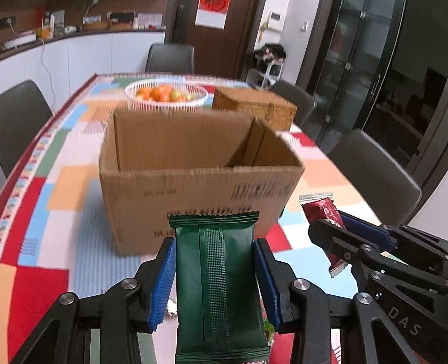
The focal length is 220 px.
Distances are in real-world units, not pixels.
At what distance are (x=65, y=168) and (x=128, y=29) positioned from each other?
1.800 metres

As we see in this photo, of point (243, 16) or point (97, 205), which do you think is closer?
point (97, 205)

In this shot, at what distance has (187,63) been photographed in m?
1.544

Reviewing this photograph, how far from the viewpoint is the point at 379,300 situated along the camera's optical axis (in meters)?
0.072

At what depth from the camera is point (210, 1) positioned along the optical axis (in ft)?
5.793

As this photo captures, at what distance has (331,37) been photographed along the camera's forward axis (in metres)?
1.463

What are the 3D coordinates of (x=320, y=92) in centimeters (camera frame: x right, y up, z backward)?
(90.1, 83.2, -175.5)

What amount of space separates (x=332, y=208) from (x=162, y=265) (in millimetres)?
126

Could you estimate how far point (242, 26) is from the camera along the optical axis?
6.724 feet

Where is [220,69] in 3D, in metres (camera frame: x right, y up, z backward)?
(-0.031, 1.349, -2.363)

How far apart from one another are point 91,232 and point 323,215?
12.36 inches

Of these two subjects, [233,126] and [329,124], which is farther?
[329,124]

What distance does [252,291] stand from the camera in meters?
0.104

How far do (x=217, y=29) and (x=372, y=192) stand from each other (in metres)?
2.318

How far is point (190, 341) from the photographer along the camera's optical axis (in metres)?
0.087

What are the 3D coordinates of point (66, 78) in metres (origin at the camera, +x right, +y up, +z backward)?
(-1.379, 0.938, -1.388)

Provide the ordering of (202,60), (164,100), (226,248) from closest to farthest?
(226,248), (164,100), (202,60)

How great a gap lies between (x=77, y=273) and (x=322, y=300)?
0.978ft

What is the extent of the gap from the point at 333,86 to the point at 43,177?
199.9cm

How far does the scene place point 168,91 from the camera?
2.123 ft

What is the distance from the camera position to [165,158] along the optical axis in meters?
0.352

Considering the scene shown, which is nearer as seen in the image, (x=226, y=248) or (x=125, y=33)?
(x=226, y=248)

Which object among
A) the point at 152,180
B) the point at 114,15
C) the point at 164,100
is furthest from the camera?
the point at 114,15
